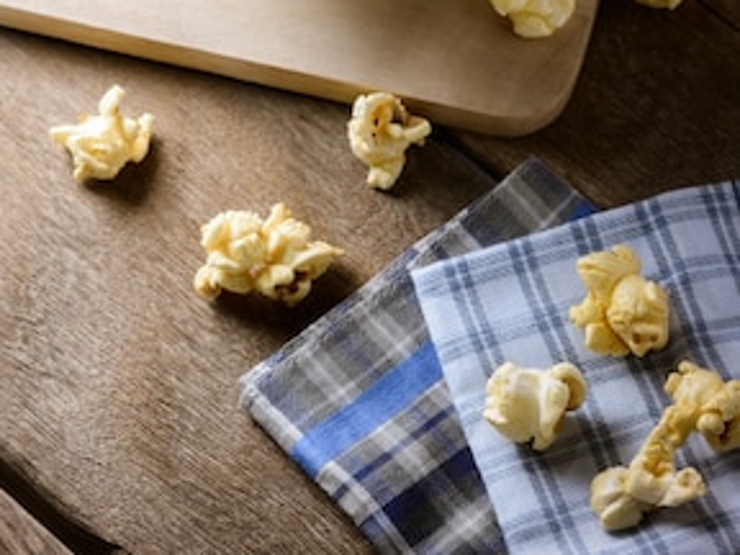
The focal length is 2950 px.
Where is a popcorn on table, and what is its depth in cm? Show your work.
Pixel: (260, 255)
Opposite edges: (206, 255), (340, 255)
Span in the image = 340 - 206 = 134 px
Actual span ~ 3.5 cm
Distance = focal length * actual span / span in the image = 2950 * 3.5 / 134 = 77.1 cm
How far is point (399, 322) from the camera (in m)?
0.767
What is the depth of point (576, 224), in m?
0.766
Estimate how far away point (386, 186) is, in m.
0.784
